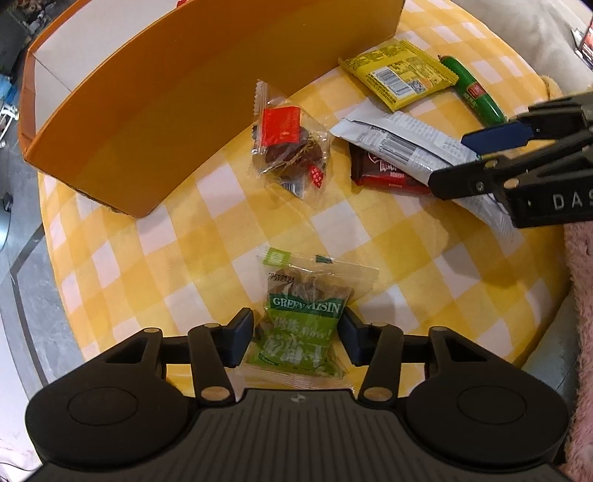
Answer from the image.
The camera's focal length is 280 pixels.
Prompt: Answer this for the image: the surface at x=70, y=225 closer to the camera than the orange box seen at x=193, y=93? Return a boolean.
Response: false

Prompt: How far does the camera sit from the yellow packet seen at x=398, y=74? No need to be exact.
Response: 0.18 m

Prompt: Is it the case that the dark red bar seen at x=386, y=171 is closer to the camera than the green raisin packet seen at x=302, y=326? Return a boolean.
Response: false

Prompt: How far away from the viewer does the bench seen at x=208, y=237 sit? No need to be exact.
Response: 0.18 m

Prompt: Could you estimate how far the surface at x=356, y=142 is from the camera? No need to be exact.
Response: 0.16 m

